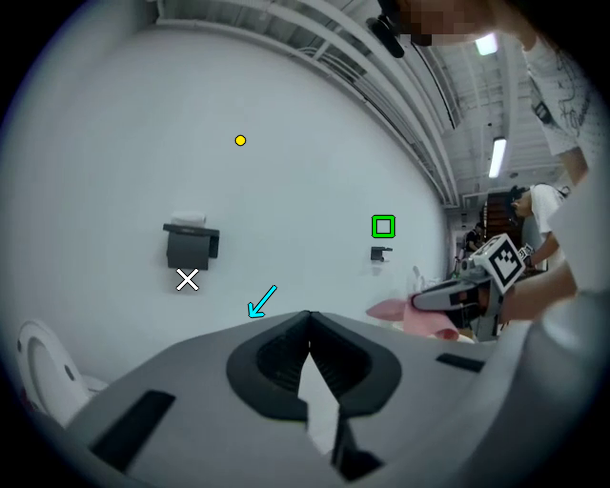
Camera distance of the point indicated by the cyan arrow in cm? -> 54.6 cm
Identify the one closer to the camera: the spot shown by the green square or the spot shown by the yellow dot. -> the spot shown by the yellow dot
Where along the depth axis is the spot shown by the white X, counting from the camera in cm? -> 42.7 cm
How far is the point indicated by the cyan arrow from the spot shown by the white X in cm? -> 28.9 cm
